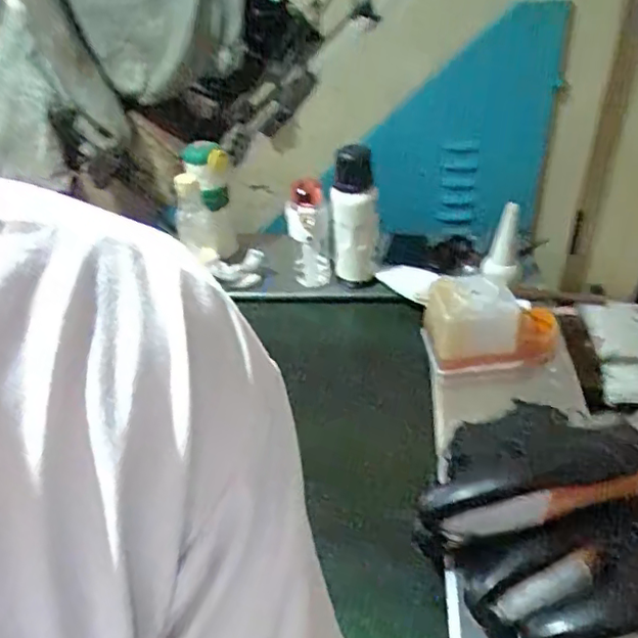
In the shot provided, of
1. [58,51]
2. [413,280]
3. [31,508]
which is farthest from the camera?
[58,51]

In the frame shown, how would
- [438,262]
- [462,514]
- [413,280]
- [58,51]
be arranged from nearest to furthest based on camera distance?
[462,514]
[413,280]
[438,262]
[58,51]

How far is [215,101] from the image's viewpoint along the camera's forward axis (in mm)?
1499

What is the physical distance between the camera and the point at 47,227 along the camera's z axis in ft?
0.654

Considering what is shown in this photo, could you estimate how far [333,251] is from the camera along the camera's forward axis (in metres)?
1.104

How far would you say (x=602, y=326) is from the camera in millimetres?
1334

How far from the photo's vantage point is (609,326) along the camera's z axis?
1332 millimetres

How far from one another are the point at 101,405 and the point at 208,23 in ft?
4.484

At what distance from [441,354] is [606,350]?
57.3 cm

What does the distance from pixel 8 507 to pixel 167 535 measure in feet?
0.167

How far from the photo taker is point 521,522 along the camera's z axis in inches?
24.51

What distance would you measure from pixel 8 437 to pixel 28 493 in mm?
19

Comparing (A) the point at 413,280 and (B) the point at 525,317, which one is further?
(A) the point at 413,280

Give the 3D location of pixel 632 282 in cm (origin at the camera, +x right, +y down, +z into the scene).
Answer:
(83.4, -9.7, 163.4)

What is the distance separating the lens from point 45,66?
1429mm

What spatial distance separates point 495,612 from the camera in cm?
61.1

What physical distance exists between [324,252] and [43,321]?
953 mm

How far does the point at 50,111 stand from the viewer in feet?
4.963

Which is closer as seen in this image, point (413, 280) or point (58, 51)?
point (413, 280)

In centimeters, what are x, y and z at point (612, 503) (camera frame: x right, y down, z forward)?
(29.7, 18.7, 62.1)

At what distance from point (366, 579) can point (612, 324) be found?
0.932m

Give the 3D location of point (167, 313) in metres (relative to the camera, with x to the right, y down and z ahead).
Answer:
(-0.051, -0.002, 0.207)

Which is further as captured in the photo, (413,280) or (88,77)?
(88,77)
